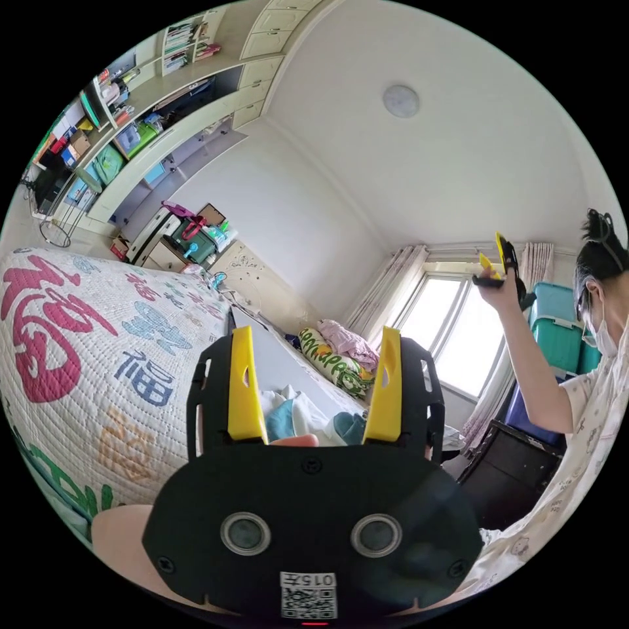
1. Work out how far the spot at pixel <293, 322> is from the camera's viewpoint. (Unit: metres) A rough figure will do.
3.7 m
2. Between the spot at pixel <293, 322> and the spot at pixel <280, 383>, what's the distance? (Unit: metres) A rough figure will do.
3.0 m
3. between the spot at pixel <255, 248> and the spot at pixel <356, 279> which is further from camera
The spot at pixel <356, 279>
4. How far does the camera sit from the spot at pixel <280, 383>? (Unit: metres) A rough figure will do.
0.7 m
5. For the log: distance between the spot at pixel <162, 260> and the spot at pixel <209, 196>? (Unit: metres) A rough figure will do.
1.7 m
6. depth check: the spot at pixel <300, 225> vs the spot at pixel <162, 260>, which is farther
The spot at pixel <300, 225>
